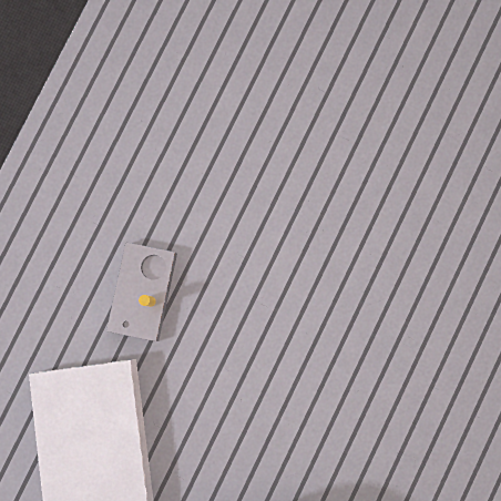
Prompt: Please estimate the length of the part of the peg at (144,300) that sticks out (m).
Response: 0.034 meters

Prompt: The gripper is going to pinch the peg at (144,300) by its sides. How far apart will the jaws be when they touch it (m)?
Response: 0.014 meters

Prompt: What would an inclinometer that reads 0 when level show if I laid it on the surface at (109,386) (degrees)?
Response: 0 degrees

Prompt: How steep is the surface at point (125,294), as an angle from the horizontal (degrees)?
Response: 0 degrees

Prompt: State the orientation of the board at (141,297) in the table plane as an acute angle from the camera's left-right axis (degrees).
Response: 78 degrees

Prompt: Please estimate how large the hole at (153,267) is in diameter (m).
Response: 0.032 meters

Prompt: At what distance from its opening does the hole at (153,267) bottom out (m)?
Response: 0.008 meters

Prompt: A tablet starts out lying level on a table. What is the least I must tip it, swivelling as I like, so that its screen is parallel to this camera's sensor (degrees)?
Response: 9 degrees

